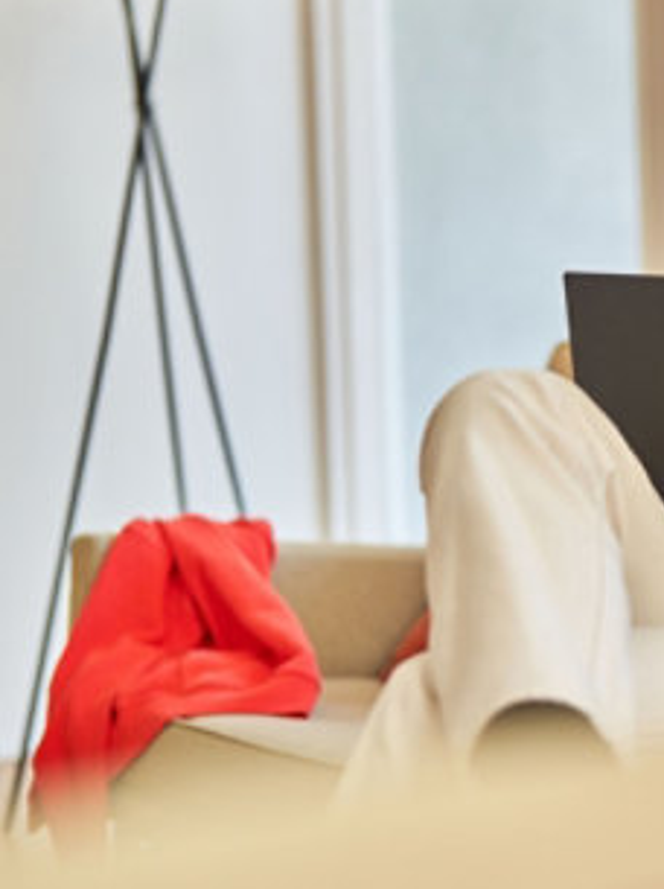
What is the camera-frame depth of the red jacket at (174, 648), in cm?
551.2
